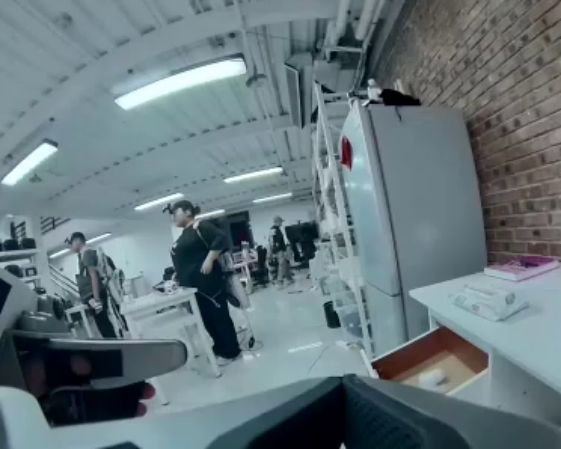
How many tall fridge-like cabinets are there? One
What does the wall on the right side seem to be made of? It seems to be made of brown bricks.
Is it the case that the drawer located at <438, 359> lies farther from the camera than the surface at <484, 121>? No
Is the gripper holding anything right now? No, nothing that can be seen
